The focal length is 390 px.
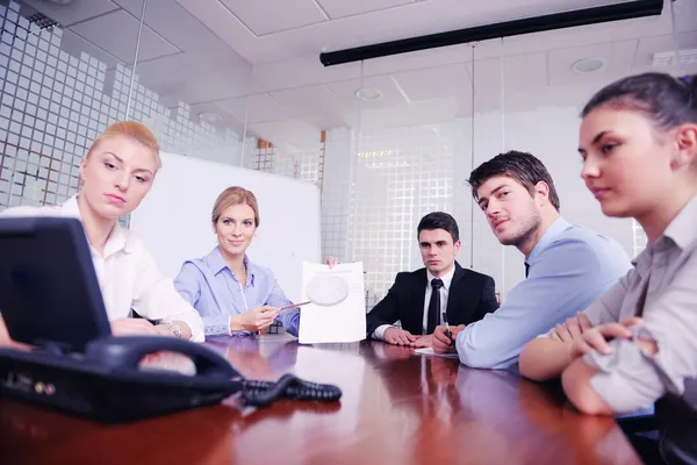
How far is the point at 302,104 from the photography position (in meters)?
4.54

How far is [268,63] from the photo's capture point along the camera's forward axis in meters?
4.04

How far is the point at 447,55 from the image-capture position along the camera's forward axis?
3652mm

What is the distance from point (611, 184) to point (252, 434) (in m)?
0.90

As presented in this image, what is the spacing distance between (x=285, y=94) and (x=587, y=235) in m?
3.71

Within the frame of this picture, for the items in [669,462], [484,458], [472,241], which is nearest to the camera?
[484,458]

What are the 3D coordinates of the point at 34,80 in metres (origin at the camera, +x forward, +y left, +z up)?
(2.19, 1.75, 0.84)

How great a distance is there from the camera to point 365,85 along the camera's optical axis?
13.5 feet

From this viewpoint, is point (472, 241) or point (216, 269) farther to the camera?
point (472, 241)

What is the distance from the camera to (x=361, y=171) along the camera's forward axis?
460 centimetres

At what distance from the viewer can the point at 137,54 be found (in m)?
2.92

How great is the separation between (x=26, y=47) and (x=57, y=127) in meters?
0.43

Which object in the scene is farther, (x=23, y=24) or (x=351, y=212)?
(x=351, y=212)

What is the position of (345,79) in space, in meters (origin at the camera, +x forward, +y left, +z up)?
(4.11, 0.03, 1.59)

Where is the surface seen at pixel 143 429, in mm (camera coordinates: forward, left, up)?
(472, 246, -236)

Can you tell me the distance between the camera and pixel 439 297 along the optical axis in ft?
9.34

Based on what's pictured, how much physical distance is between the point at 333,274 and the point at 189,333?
681 mm

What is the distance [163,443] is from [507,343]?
1.13 m

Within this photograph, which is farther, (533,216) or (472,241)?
(472,241)

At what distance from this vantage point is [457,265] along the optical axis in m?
2.98

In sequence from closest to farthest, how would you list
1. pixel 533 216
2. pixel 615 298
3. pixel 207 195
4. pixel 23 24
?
pixel 615 298 < pixel 533 216 < pixel 23 24 < pixel 207 195

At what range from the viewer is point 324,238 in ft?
15.2

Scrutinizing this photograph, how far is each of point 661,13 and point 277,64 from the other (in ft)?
10.8
